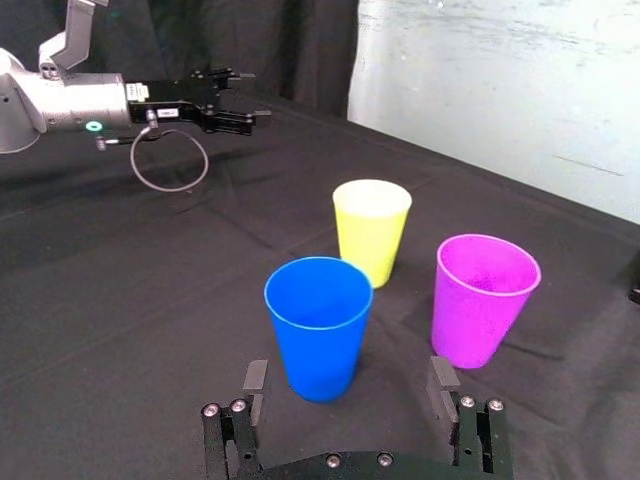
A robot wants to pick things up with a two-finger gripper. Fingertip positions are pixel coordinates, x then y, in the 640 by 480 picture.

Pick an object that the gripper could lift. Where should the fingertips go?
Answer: [[249, 364], [393, 341]]

